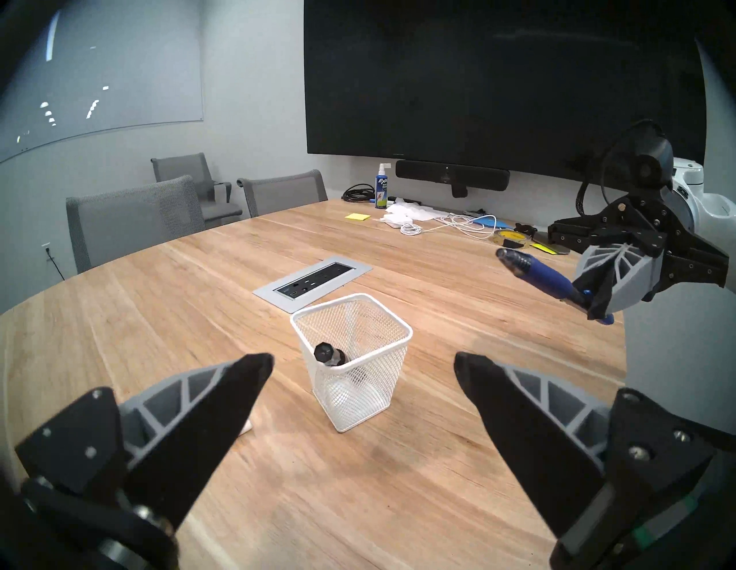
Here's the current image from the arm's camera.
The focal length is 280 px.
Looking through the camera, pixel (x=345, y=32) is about 106.9 cm away.
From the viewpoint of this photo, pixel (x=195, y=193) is 93.9 cm away.
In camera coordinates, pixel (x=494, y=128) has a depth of 91.3 cm.
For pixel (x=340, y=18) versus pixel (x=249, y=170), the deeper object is pixel (x=249, y=170).
